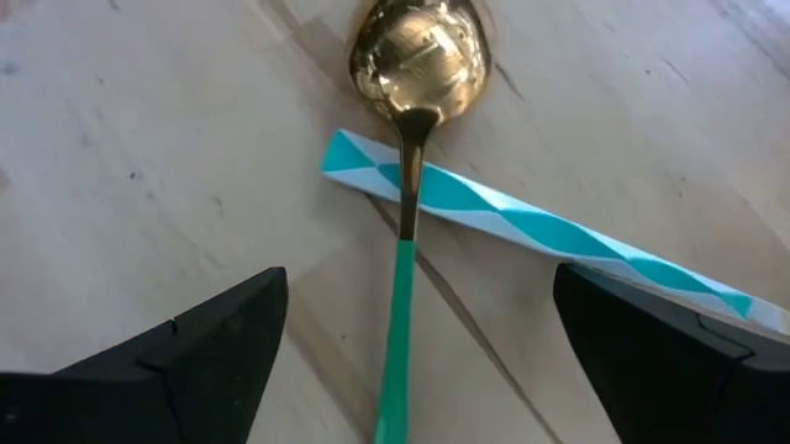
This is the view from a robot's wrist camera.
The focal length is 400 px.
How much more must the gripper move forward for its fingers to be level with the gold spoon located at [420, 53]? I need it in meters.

Approximately 0.019 m

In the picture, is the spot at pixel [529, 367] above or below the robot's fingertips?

Below

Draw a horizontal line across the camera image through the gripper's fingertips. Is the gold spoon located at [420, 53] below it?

No

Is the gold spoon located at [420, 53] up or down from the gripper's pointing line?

Up

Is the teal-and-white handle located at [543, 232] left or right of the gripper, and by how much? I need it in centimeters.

Right by 2.9 cm

